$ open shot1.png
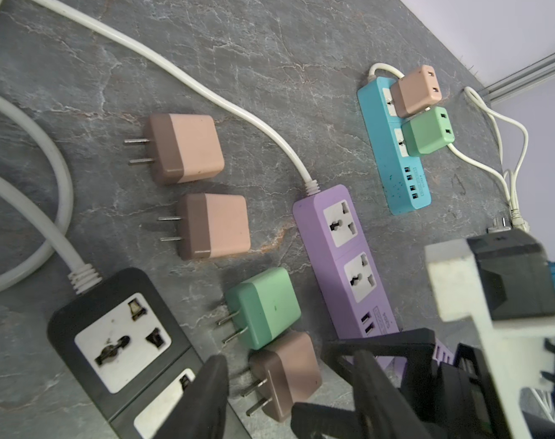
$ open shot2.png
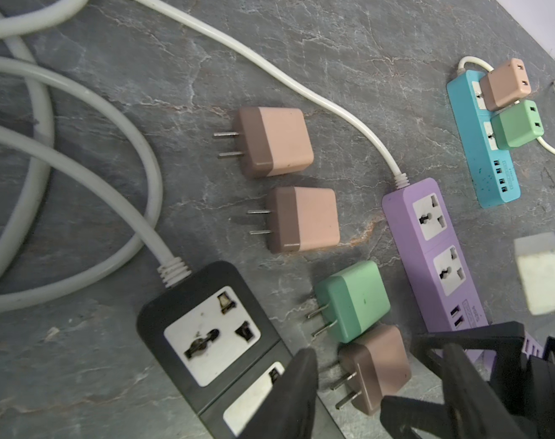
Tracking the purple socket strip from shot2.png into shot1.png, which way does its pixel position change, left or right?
Left.
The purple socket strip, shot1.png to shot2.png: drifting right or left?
Right.
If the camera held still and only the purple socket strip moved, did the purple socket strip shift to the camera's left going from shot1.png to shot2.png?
No.
